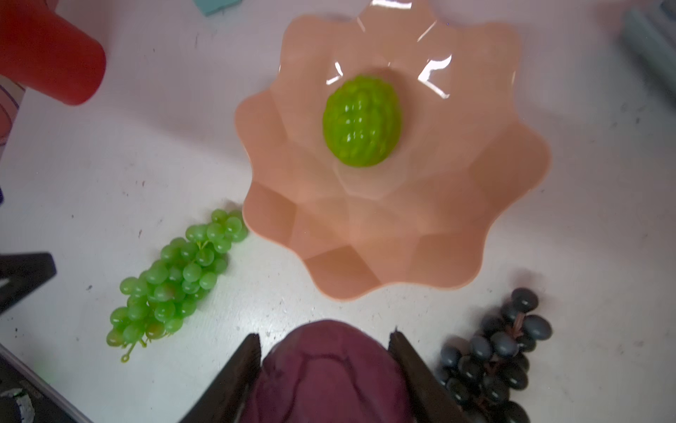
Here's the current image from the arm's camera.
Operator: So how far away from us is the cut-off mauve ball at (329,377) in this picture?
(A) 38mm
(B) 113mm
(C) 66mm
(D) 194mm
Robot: C
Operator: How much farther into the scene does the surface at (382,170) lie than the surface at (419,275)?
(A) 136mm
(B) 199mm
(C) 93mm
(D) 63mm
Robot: D
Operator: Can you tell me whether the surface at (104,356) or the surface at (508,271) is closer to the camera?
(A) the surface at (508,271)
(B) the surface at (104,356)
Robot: A
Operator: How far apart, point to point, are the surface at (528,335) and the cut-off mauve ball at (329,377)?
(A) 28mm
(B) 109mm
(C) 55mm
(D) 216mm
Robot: D
